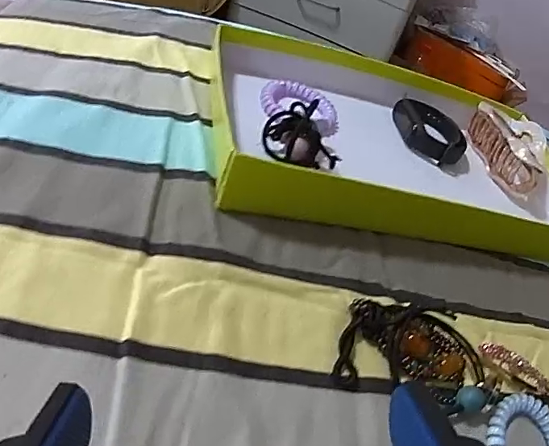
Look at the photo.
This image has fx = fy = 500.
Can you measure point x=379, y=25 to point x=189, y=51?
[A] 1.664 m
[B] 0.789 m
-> B
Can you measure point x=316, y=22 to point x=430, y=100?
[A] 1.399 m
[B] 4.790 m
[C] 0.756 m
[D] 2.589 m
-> C
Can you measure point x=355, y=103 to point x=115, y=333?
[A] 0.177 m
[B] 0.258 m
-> B
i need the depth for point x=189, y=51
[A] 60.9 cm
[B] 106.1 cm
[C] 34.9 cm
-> C
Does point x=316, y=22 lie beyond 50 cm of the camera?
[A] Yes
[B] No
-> A
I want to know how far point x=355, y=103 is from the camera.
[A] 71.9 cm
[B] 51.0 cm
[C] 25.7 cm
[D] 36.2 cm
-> D
